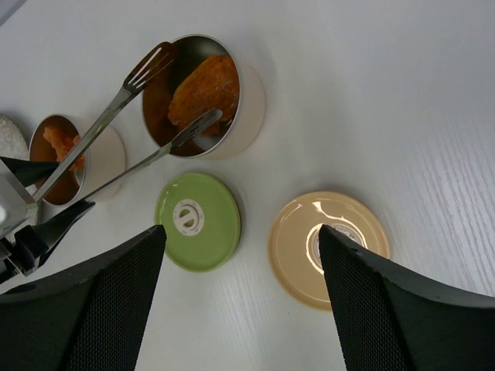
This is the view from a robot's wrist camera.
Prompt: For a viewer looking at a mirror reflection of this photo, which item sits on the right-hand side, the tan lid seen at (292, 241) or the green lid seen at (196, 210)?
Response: The green lid

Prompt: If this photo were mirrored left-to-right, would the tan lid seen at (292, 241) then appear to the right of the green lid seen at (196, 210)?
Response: No

